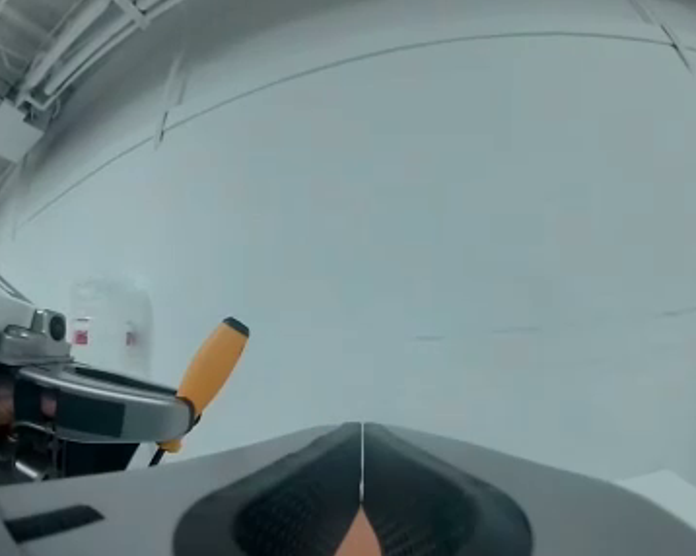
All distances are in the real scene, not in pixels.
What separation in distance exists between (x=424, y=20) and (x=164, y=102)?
148.9 centimetres

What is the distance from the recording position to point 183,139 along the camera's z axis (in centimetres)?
131.1

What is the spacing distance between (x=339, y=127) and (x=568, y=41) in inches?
38.56

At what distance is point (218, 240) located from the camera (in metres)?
1.094

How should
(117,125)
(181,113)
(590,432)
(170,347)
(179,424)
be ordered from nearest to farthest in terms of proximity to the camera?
(179,424)
(590,432)
(170,347)
(181,113)
(117,125)

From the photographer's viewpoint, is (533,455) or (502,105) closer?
(533,455)

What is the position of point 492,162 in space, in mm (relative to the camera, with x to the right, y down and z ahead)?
(439, -355, 799)

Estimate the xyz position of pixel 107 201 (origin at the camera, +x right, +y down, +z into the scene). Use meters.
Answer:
(-1.445, -0.449, 1.484)

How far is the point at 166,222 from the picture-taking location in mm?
1231

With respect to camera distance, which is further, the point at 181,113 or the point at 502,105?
the point at 181,113

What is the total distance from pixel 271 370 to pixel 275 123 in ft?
3.109

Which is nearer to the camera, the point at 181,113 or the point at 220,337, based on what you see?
the point at 220,337

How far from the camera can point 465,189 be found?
813 millimetres

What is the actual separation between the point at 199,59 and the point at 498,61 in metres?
1.680

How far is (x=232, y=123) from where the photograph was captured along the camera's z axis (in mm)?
1202

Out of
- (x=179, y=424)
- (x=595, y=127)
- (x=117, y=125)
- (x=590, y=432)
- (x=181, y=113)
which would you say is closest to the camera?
(x=179, y=424)

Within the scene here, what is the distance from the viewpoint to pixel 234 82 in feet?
4.164

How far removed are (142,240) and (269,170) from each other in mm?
756

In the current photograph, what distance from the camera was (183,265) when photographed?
114.2 cm

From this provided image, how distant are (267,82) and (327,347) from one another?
118.5 cm

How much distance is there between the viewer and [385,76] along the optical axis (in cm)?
98.0

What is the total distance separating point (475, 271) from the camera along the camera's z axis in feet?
2.519

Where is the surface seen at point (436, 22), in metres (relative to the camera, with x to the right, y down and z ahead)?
(0.352, -1.075, 0.961)
